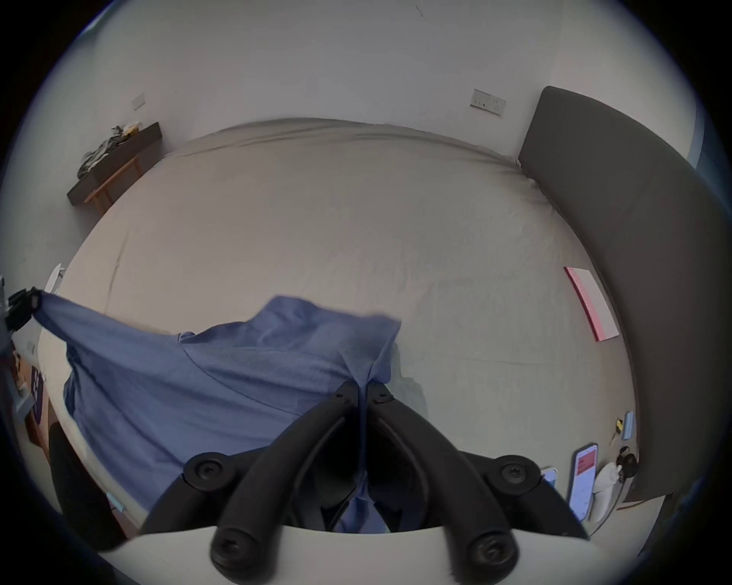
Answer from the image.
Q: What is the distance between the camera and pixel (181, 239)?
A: Around 35.1 cm
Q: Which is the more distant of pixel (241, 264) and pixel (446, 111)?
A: Pixel (446, 111)
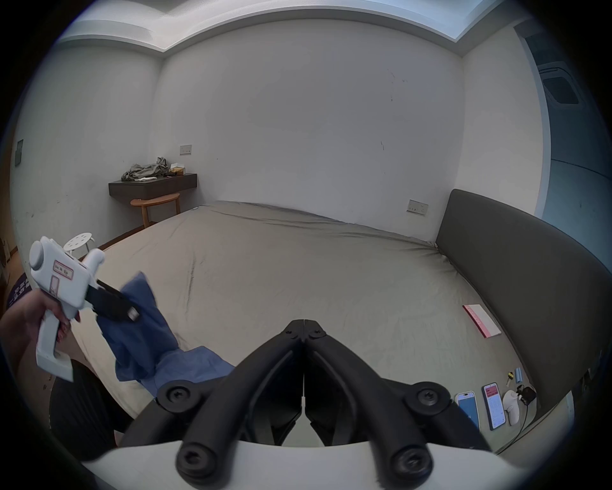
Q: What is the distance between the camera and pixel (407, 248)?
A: Around 112.4 cm
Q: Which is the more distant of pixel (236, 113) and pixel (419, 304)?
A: Pixel (236, 113)
